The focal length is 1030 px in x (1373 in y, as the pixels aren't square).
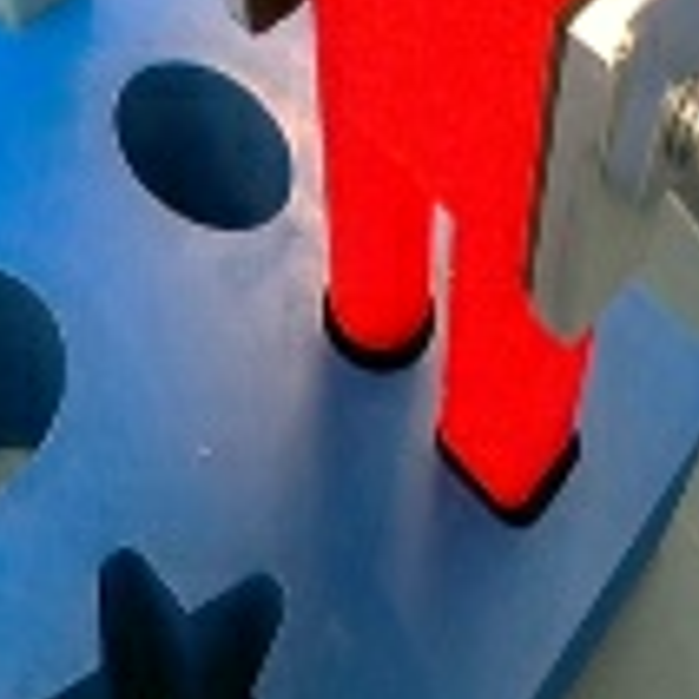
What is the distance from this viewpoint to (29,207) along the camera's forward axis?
0.701ft

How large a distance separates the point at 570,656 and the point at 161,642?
7.6 cm

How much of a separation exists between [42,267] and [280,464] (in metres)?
0.06

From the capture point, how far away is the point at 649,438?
0.647 ft

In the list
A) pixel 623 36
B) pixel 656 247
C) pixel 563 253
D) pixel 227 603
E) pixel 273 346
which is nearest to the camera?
pixel 623 36

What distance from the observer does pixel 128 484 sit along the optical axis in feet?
0.61

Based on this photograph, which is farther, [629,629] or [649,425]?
[629,629]

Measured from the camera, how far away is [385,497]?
0.19m

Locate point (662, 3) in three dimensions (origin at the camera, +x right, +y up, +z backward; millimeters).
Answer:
(31, 26, -101)

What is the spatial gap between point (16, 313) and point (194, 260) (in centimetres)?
3.7

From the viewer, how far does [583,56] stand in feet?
0.34

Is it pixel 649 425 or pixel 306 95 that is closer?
pixel 649 425

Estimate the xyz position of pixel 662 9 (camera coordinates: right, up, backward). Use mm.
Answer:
(31, 25, -101)

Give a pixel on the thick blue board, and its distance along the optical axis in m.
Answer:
(544, 596), 0.180 m

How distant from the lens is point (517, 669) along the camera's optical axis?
0.17 metres

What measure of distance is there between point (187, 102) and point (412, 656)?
0.12 m

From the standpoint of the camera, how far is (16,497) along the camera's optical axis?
18.2 centimetres

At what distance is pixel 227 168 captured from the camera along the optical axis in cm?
25.1
